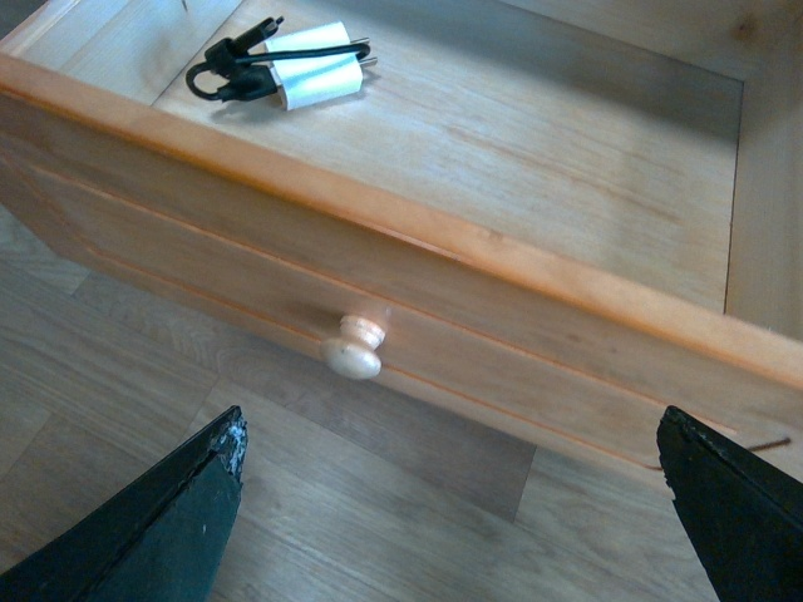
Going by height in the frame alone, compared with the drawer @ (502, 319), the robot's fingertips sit lower.
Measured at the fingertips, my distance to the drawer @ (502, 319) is 59 mm.
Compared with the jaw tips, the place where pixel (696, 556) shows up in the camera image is lower.
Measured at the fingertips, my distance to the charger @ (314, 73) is 234 mm.
